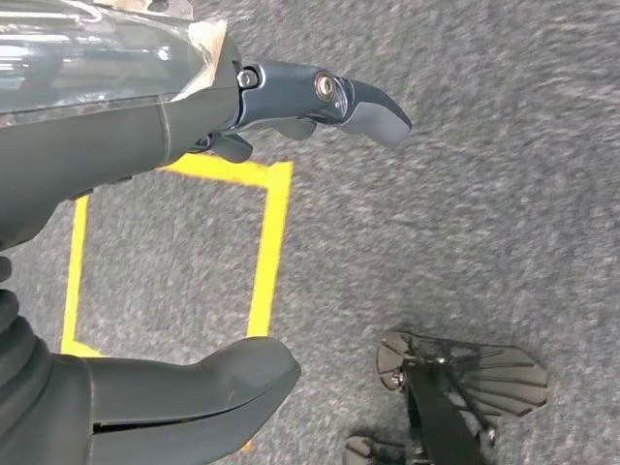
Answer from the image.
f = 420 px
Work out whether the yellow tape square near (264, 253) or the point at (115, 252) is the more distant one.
The point at (115, 252) lies farther out.

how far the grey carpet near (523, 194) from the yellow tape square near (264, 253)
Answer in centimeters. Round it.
About 19 cm.

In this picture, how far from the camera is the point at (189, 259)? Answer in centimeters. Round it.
Somewhere near 37 cm.

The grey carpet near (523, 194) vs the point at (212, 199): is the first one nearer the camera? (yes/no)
Yes.

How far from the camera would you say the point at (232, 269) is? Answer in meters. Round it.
Depth: 0.35 m.

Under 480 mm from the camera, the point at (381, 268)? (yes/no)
Yes.

